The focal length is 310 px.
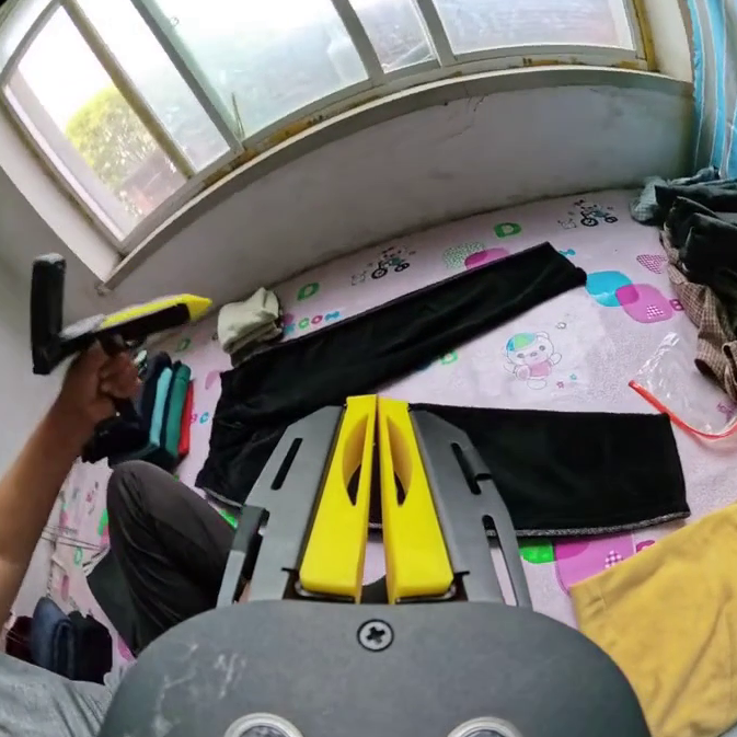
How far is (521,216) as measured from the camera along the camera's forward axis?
1.022m

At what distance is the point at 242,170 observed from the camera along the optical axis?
100.5cm

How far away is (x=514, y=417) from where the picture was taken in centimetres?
60.4

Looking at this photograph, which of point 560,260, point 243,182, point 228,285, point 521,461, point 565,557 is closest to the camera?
point 565,557

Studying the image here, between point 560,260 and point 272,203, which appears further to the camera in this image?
point 272,203

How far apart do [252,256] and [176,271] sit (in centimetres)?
43.5

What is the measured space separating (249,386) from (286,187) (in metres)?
0.778

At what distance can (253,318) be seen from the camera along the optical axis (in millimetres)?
1076

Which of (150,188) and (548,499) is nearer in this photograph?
(548,499)

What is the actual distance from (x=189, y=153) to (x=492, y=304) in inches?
59.26

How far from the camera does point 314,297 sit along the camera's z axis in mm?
1223

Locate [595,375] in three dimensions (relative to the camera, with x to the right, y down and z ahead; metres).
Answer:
(0.510, 0.006, 0.580)

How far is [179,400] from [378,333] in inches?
33.79

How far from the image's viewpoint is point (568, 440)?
1.719 feet

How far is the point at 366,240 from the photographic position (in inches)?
50.15

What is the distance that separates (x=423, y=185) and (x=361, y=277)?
438 mm

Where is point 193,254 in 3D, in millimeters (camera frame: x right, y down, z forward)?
(-840, -558, 1294)

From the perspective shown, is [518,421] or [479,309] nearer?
[518,421]

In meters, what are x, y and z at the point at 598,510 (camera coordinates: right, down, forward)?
(0.418, 0.249, 0.422)

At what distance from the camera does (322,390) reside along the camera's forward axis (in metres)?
0.858

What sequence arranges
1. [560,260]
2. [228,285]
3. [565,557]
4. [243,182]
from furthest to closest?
[228,285] → [243,182] → [560,260] → [565,557]

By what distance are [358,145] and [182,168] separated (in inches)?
35.43

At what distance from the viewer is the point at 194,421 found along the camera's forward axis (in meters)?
1.102
